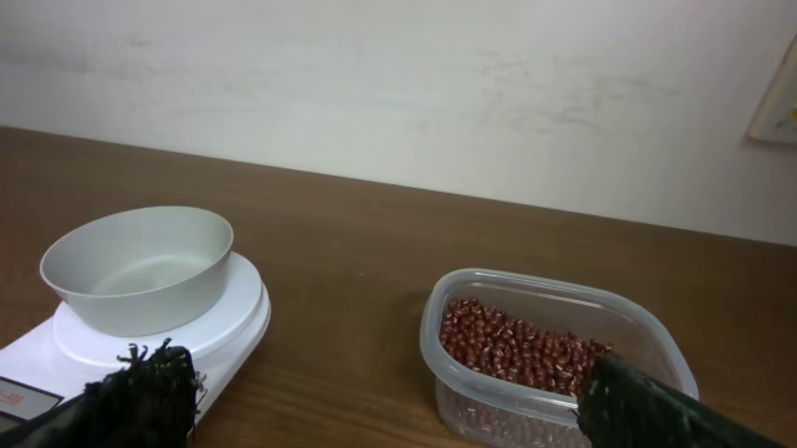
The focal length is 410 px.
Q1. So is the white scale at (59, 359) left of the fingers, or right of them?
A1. Left

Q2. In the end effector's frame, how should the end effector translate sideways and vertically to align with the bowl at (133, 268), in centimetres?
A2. Left: 21.8 centimeters; down: 10.1 centimeters

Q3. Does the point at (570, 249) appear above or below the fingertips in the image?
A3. Above

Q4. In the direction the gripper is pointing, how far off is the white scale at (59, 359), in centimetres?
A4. 13.5 centimeters

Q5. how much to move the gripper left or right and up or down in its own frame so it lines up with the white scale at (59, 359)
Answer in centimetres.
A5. Left: 22.8 centimeters; down: 12.5 centimeters

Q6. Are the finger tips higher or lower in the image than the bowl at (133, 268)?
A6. Lower

